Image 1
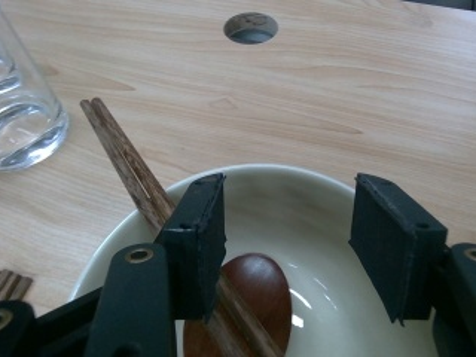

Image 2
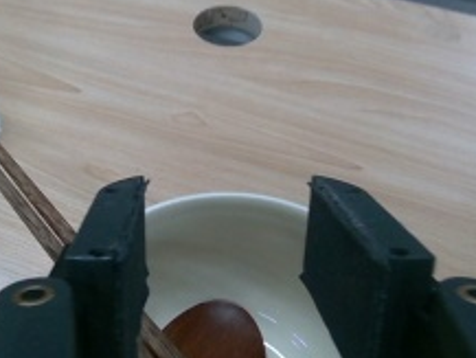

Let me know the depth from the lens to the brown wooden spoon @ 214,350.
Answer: 17.6 cm.
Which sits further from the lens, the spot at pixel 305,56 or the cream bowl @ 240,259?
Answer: The spot at pixel 305,56.
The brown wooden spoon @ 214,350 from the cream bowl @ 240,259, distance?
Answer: 3.5 cm.
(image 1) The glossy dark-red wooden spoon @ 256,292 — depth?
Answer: 14.3 cm.
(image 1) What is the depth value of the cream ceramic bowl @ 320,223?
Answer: 12.7 cm.
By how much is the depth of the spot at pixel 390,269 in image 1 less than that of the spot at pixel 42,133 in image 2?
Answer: 19.2 cm.
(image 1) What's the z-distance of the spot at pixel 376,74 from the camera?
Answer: 24.8 cm.
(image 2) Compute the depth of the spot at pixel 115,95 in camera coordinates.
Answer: 29.3 cm.
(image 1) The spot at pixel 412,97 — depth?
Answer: 23.3 cm.
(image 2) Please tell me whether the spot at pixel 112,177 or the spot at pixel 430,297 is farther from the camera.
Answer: The spot at pixel 112,177.
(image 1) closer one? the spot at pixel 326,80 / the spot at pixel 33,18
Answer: The spot at pixel 326,80.
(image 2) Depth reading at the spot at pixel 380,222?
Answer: 8.6 cm.
